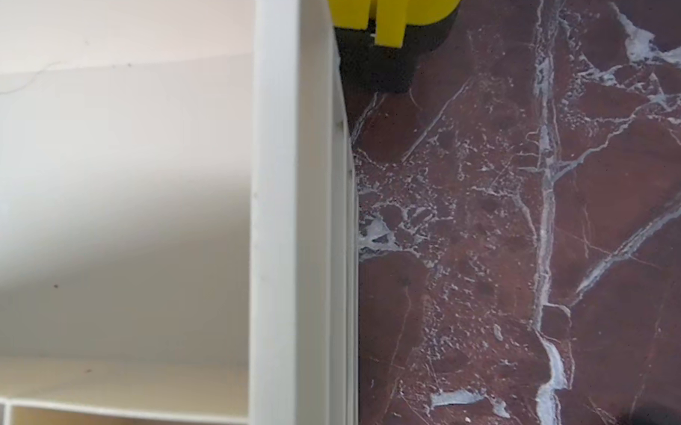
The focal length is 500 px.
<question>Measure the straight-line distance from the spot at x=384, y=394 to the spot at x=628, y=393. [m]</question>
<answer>approx. 0.151 meters</answer>
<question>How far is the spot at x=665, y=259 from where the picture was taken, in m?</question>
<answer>approx. 0.357 meters</answer>
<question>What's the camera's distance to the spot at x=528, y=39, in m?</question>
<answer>approx. 0.385 meters</answer>
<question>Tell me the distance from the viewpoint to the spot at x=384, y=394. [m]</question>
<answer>approx. 0.352 meters</answer>
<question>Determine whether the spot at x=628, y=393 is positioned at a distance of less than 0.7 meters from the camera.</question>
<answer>yes</answer>
